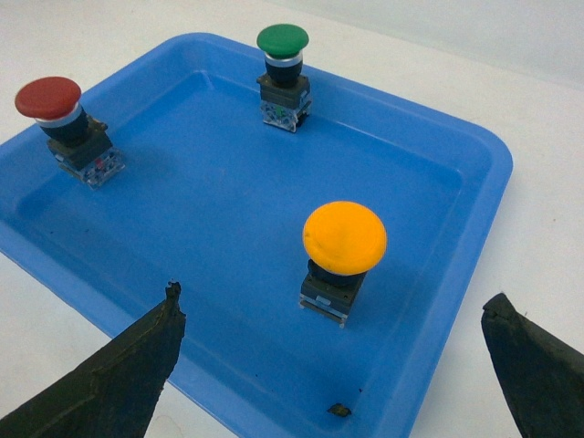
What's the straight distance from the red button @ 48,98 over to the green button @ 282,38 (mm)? About 160 millimetres.
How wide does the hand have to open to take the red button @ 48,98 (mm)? Looks like 38 millimetres.
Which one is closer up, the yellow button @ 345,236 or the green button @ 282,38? That's the yellow button.
